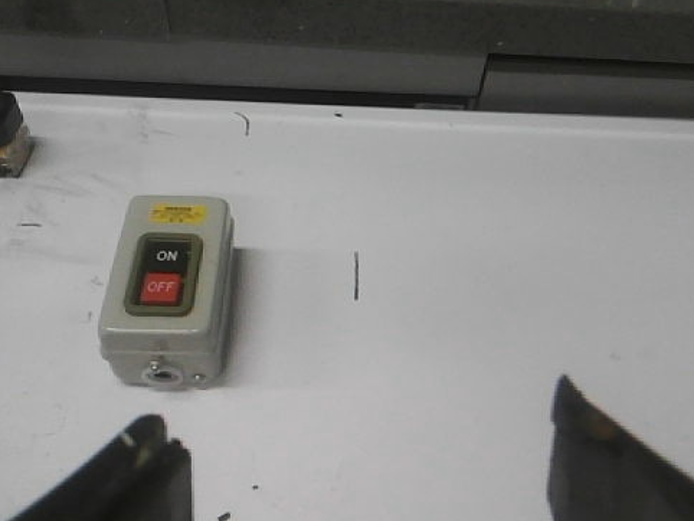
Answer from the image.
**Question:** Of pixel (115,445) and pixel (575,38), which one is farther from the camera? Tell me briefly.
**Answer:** Pixel (575,38).

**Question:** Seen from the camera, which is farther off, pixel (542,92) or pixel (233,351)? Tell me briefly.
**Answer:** Pixel (542,92).

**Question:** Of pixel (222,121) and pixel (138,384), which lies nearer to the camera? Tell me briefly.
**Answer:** Pixel (138,384) is nearer.

